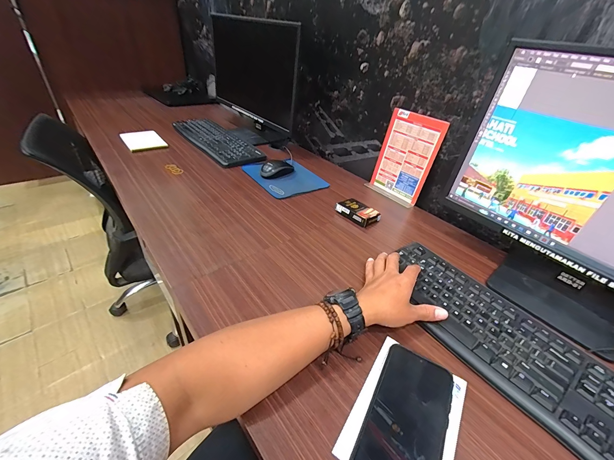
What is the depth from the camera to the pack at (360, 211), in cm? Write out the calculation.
Edges: (337, 202), (376, 222)
Real size across the line of sight ≈ 10.4 cm
Size in pixels = √((376 - 337)² + (222 - 202)²) = 44 px
Focal length ≈ 270 px
Distance = focal length × real size / size in pixels = 270 × 10.4 / 44 = 63.8 cm
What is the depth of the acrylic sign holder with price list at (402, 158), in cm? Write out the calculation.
Edges: (422, 114), (389, 198)
Real size across the line of sight ≈ 23.6 cm
Size in pixels = √((422 - 389)² + (198 - 114)²) = 90 px
Distance = focal length × real size / size in pixels = 270 × 23.6 / 90 = 70.8 cm
